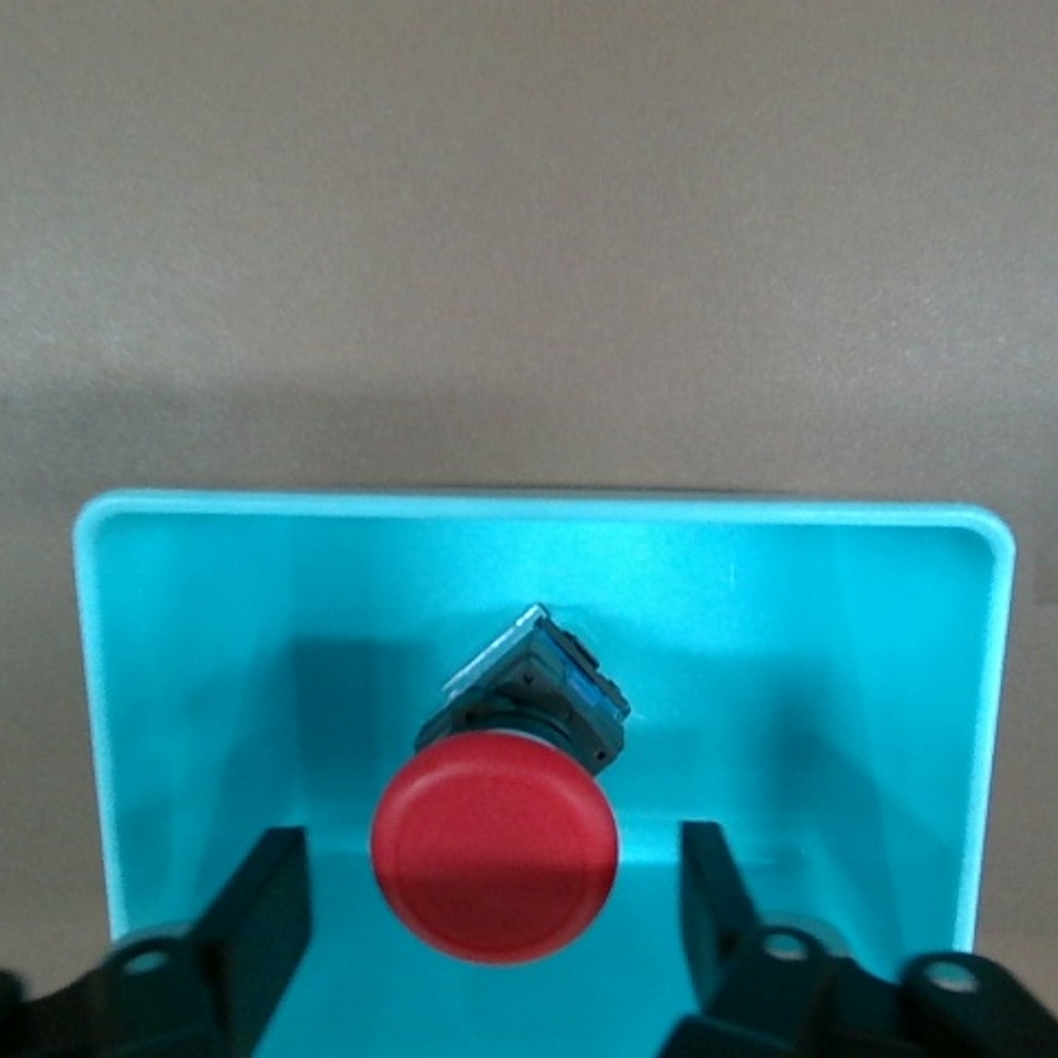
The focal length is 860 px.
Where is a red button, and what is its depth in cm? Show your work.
Position in the image: (494, 847)
Edge pixels: (387, 793), (602, 901)
Span in pixels = √((602 − 387)² + (901 − 793)²) = 241 px
Actual span ≈ 3.6 cm
Distance = focal length × actual span ÷ span in pixels = 860 × 3.6 ÷ 241 = 12.8 cm
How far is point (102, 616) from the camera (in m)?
0.131
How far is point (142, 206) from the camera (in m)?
0.189
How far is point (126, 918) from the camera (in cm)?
14.1
